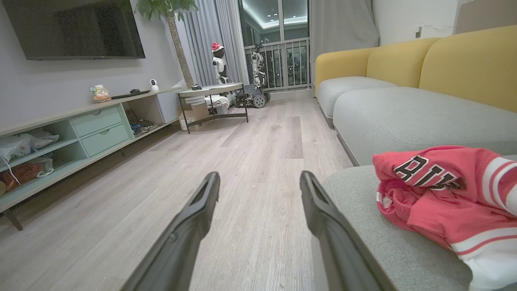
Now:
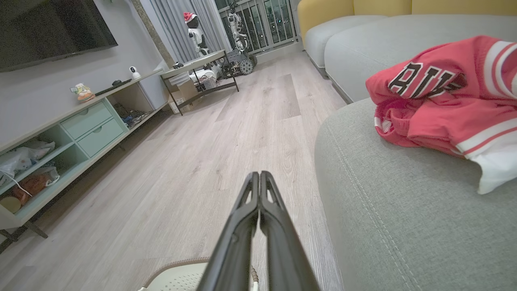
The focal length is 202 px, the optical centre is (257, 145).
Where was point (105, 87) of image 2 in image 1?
[122, 93]
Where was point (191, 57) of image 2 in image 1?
[210, 82]
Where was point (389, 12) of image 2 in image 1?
[400, 81]
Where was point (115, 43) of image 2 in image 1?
[143, 56]
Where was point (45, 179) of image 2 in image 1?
[38, 169]
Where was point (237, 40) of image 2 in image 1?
[256, 76]
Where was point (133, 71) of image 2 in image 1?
[153, 83]
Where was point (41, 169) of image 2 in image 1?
[38, 158]
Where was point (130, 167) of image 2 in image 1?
[125, 174]
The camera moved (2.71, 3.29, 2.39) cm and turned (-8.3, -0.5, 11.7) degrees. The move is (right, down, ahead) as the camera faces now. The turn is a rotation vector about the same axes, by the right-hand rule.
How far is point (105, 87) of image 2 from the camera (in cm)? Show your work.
Match in image 1: (122, 93)
Lens distortion: small
Without the rotation = (122, 93) rotated by (8.3, 0.5, -11.7) degrees = (108, 91)
Disparity in y = 91 - 87 = 4 px, too small to triangulate
Depth by eye ≈ 206.5 cm
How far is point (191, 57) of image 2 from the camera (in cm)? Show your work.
Match in image 1: (210, 82)
Lens distortion: small
Without the rotation = (210, 82) rotated by (8.3, 0.5, -11.7) degrees = (194, 60)
Disparity in x = 194 - 191 = 3 px, too small to triangulate
Depth by eye ≈ 348.4 cm
